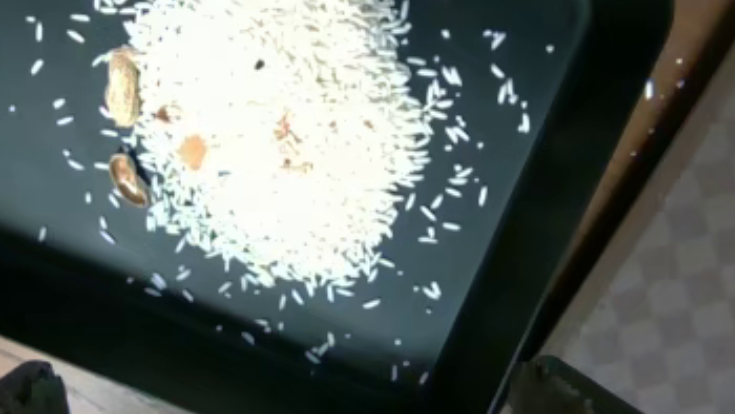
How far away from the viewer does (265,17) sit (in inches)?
9.05

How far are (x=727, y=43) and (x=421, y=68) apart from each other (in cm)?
10.2

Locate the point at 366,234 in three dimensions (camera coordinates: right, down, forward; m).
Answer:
(-0.001, 0.010, 0.252)

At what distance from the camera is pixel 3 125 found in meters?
0.240

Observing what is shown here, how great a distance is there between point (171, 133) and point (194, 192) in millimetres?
23

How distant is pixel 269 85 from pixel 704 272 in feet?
0.545

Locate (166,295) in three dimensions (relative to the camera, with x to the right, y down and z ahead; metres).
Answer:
(-0.078, 0.034, 0.258)

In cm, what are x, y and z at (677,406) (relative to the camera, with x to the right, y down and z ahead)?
(11.2, 7.2, 27.0)

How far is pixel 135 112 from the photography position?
0.239 meters

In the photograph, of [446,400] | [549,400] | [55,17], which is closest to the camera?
[549,400]

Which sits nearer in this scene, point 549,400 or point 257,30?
point 549,400

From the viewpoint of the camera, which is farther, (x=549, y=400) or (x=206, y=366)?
(x=206, y=366)

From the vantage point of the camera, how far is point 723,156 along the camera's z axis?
246mm

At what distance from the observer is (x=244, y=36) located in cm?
23.1

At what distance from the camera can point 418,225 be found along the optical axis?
252mm

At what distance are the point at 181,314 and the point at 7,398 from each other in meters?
0.187

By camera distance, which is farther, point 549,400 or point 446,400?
point 446,400

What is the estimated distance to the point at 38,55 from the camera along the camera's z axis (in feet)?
0.767

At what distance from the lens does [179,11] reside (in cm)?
23.0

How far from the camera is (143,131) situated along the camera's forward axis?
24.0cm

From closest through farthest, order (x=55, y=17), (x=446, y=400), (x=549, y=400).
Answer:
(x=549, y=400) → (x=55, y=17) → (x=446, y=400)

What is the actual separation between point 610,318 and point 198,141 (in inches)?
6.35

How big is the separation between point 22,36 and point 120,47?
0.038 meters
